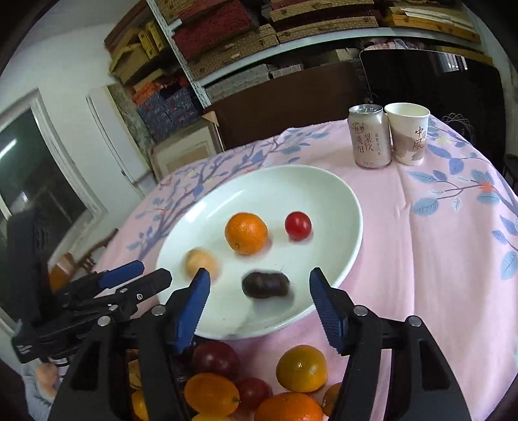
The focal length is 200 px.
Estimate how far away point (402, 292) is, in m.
0.13
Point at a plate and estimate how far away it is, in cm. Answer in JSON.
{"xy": [274, 192], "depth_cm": 29.6}
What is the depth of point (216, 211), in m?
0.32
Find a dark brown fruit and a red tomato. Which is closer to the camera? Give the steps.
Dark brown fruit: pixel (259, 285), depth ≈ 15.7 cm
Red tomato: pixel (297, 224), depth ≈ 20.4 cm
Depths: 15.7 < 20.4
Closer to the camera: dark brown fruit
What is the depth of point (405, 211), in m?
0.19
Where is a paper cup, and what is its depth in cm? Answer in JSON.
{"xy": [407, 119], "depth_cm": 18.3}
